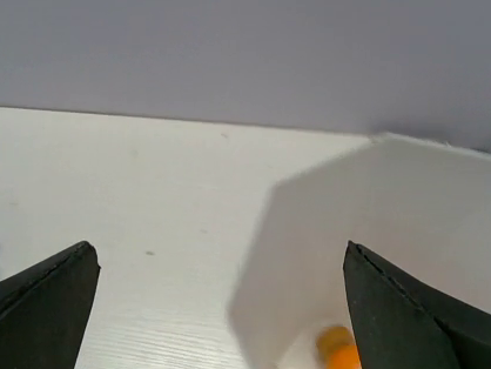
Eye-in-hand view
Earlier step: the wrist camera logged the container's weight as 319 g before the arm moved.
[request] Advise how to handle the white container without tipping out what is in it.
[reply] Keep it upright and move it slowly so its contents don't roll or spill out.
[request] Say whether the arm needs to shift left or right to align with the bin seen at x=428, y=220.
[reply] right
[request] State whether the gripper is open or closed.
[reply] The gripper is open, with a wide gap between its two dark fingers.
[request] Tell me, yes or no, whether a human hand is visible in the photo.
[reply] No, there is no human hand visible in the photo.
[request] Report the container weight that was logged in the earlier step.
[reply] The logged container weight was 319 g.
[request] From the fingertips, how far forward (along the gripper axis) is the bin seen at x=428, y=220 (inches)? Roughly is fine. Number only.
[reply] 5
